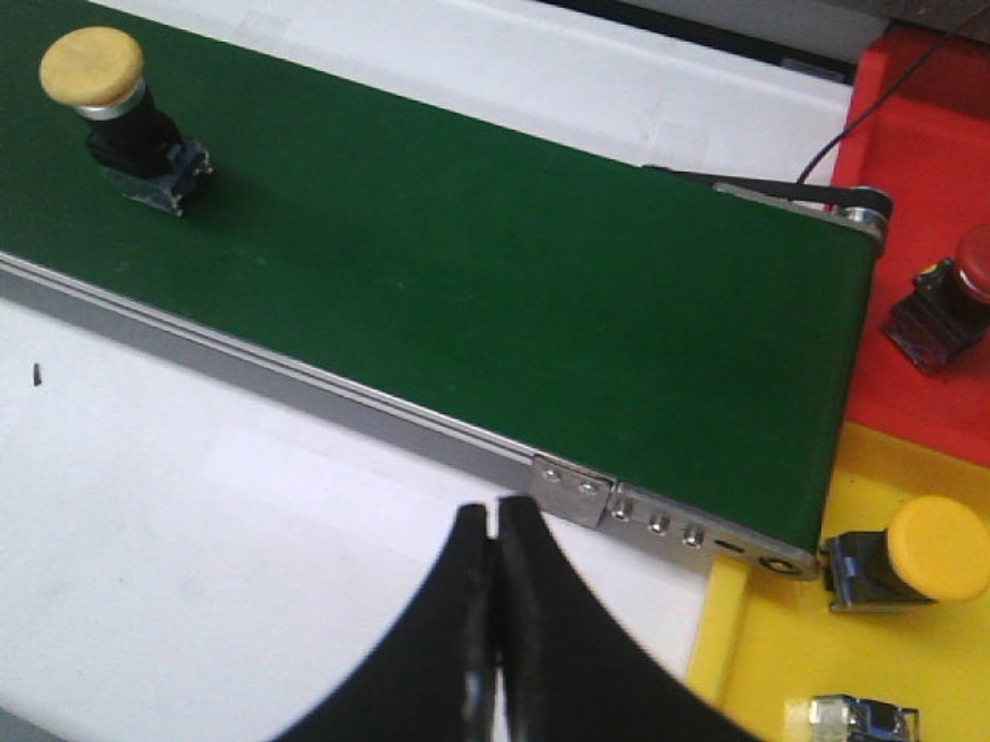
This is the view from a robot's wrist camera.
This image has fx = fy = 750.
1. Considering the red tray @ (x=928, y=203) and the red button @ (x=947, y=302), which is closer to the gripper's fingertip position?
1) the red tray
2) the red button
2) the red button
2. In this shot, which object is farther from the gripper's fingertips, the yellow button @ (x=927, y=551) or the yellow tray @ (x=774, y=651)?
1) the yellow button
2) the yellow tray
2) the yellow tray
